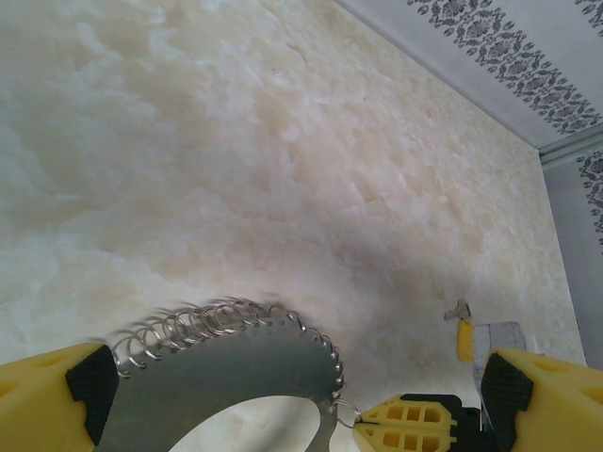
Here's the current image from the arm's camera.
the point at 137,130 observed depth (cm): 26.3
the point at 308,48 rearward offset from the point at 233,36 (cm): 6.1
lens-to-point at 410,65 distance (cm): 52.6
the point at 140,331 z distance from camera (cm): 22.9
